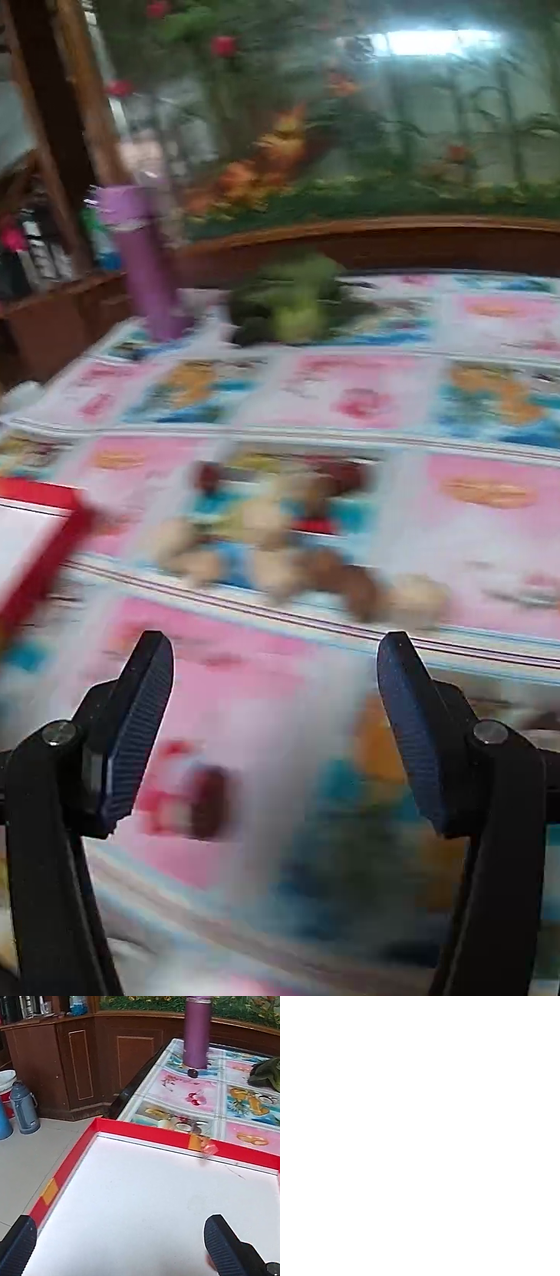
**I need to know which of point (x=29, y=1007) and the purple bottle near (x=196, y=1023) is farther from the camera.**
point (x=29, y=1007)

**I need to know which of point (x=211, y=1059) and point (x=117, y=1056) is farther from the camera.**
point (x=117, y=1056)

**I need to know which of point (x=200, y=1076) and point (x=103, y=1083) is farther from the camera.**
point (x=103, y=1083)

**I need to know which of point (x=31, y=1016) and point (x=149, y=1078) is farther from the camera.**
point (x=31, y=1016)

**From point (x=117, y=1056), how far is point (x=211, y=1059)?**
37.5 in

